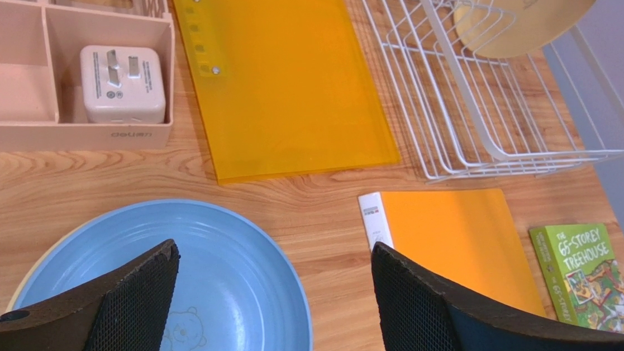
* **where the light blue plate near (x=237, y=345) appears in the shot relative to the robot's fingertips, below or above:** Below
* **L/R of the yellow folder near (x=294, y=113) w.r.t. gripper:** Right
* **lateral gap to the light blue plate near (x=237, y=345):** Left by 30 millimetres
